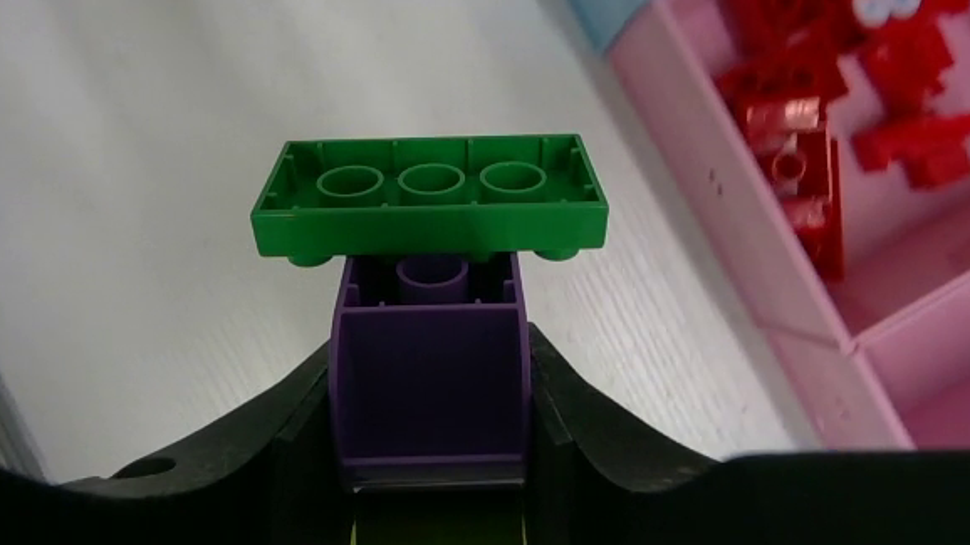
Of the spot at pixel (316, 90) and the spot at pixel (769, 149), the spot at pixel (316, 90) is lower.
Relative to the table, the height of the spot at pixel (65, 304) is 0.00 m.
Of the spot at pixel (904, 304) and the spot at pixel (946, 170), the spot at pixel (904, 304) is higher.
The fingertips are 0.16 m off the table.
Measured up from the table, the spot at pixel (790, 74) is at 0.03 m.
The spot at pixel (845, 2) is 0.03 m above the table.
